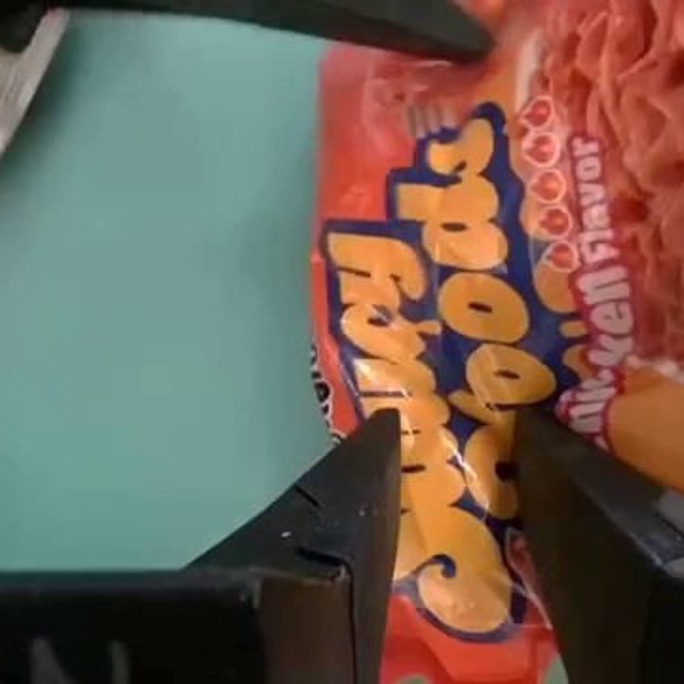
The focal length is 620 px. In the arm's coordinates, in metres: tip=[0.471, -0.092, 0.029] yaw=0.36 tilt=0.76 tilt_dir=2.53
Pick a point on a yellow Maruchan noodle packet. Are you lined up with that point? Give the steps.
Yellow Maruchan noodle packet: pixel (667, 236)
Where the gripper would land if it went straight down: (474, 449)
Gap right in the image ≈ 0.037 m
Gap up in the image ≈ 0.024 m
Image right, in the arm's axes = (cos(yaw), sin(yaw)) = (cos(0.36), sin(0.36)) = (0.936, 0.352)
Image up, in the arm's axes = (-sin(yaw), cos(yaw)) = (-0.352, 0.936)
Move = gap right × image right + gap up × image up = 0.037 × (0.936, 0.352) + 0.024 × (-0.352, 0.936) = (0.026, 0.035) m
Goal = tip + move = (0.471, -0.092) + (0.026, 0.035) = (0.497, -0.057) m
Distance to move = √(0.026² + 0.035²) = 0.044 m
Lined up (within 0.02 m)? 0.044 ≥ 0.02, so no
